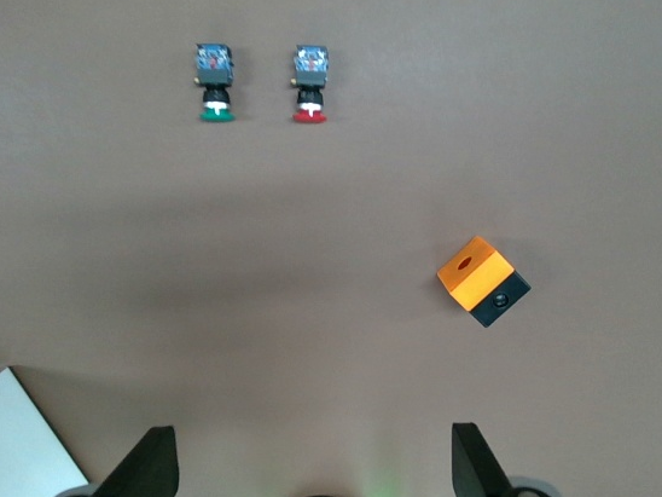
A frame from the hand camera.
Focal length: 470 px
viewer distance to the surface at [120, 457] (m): 0.681
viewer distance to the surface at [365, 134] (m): 0.556
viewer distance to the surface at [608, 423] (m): 0.663
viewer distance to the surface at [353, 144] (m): 0.559
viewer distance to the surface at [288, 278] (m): 0.606
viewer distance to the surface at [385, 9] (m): 0.519
